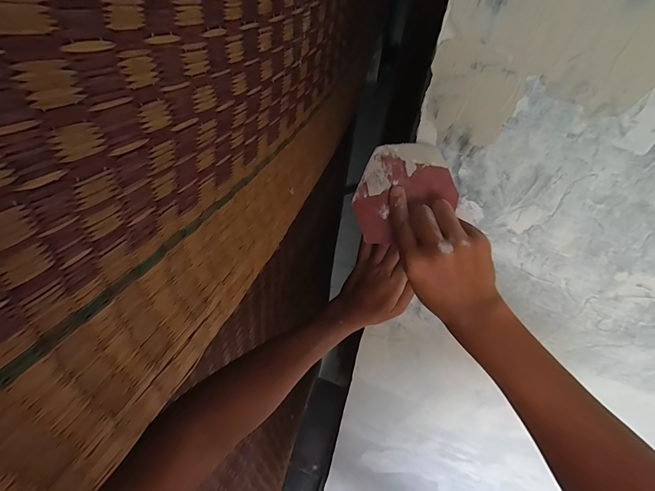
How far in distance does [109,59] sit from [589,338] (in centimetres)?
55.4

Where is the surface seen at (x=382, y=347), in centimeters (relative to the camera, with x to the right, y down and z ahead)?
(9.2, 17.4, 59.3)

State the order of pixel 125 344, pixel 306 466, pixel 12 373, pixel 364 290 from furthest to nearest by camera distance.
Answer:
pixel 306 466 → pixel 364 290 → pixel 125 344 → pixel 12 373

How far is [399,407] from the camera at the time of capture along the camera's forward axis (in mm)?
698

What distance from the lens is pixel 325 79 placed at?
33.3 centimetres

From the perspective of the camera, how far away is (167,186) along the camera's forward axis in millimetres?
154

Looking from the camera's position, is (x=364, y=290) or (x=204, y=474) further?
(x=364, y=290)

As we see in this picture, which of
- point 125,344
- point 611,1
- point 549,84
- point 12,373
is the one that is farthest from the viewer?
point 549,84

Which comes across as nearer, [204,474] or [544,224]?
[204,474]

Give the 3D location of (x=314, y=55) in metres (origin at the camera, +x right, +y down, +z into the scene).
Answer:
(-0.011, -0.157, 0.285)

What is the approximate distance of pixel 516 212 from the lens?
378mm

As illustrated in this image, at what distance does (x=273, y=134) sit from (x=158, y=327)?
154 mm

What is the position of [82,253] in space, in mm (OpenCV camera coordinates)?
(-87, 3, 120)

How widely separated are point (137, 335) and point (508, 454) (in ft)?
2.439

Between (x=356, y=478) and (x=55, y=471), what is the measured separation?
3.431ft

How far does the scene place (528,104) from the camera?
0.313 m

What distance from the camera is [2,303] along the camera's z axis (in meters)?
0.098

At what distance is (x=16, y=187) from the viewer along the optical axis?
0.292ft

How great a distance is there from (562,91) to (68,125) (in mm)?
353

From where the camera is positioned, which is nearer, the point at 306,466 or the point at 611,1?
the point at 611,1

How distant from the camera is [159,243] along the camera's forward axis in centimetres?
16.5

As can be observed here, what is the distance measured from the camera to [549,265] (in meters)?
0.403

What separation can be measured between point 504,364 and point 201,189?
0.284 meters
